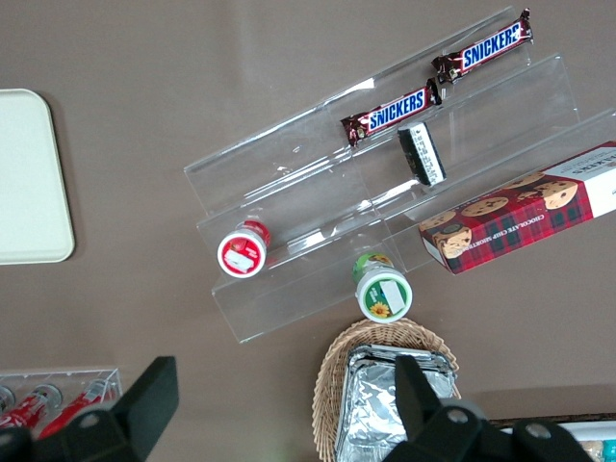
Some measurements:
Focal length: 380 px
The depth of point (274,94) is 54.6 cm.
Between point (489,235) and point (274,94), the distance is 35.0 cm.
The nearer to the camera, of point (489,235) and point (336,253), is point (489,235).
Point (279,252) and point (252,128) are 18.4 cm apart.
